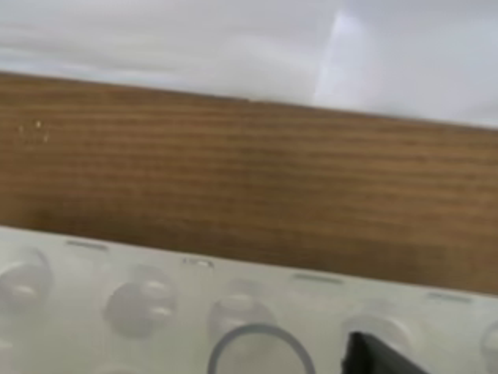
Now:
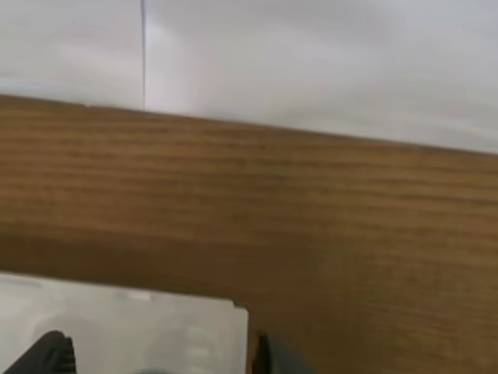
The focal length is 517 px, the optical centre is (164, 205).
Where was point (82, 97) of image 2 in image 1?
[247, 92]
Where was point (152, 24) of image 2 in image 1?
[340, 19]
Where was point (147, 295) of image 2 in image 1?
[464, 297]
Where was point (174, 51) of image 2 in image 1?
[361, 43]
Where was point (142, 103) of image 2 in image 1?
[310, 98]
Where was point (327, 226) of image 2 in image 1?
out of view
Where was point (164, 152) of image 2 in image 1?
[340, 149]
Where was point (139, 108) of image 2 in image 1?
[307, 103]
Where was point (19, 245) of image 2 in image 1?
[203, 242]
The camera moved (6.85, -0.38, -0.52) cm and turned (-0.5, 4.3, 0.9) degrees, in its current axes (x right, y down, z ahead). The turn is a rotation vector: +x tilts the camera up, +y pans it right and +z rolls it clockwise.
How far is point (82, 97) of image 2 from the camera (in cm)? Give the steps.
In image 1: (247, 92)
Lens distortion: small
With the camera's turn undone = (247, 92) rotated by (0.5, -4.3, -0.9) degrees = (206, 87)
Shift in x = 206 - 82 = 124 px
Pixels from centre = 206 - 164 = 42 px
Depth = (focal length · move right - pixels from centre · move ahead) / shift = (517 · 6.85 - 42 · (-0.52)) / 124 = (3541.45 - (-21.84)) / 124 = 3563.29 / 124 = 28.7 cm
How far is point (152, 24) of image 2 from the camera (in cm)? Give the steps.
In image 1: (340, 19)
Lens distortion: small
With the camera's turn undone = (340, 19) rotated by (0.5, -4.3, -0.9) degrees = (295, 16)
Shift in x = 295 - 152 = 143 px
Pixels from centre = 295 - 164 = 131 px
Depth = (focal length · move right - pixels from centre · move ahead) / shift = (517 · 6.85 - 131 · (-0.52)) / 143 = (3541.45 - (-68.12)) / 143 = 3609.57 / 143 = 25.2 cm
